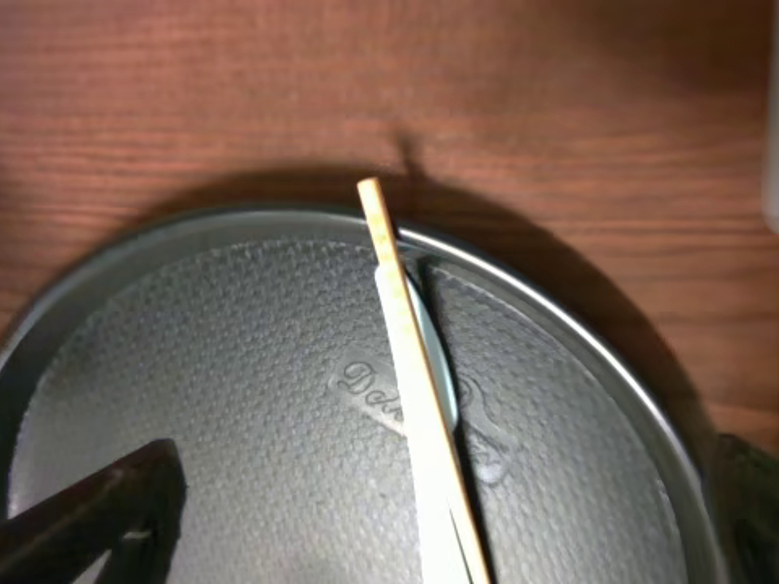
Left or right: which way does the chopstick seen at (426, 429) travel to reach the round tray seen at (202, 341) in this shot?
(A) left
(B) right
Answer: (A) left
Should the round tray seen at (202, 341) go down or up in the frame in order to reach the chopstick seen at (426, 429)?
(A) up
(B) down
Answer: (B) down
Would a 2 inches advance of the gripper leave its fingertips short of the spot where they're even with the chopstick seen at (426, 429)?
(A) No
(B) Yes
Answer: (B) Yes
